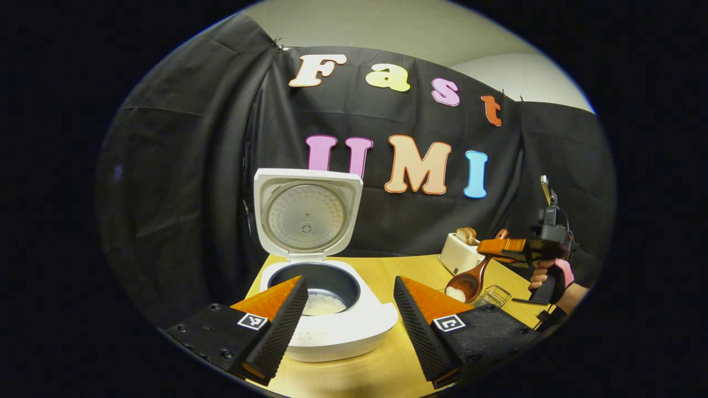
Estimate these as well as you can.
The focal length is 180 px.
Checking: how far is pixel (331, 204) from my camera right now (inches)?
15.5 inches
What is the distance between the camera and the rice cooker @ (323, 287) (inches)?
16.5 inches
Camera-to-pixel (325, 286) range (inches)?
16.4 inches
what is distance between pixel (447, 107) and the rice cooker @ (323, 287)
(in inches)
41.7 inches
